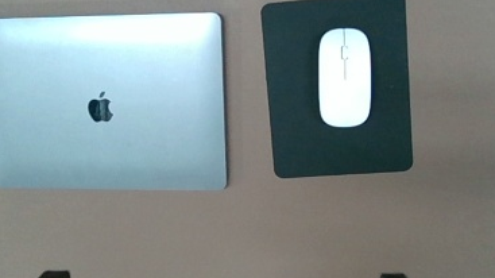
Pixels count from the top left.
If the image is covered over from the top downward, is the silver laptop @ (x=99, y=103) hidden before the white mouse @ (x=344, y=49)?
no
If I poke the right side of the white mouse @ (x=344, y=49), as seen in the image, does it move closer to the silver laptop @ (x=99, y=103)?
yes
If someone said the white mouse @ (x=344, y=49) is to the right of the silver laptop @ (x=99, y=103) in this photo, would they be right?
yes
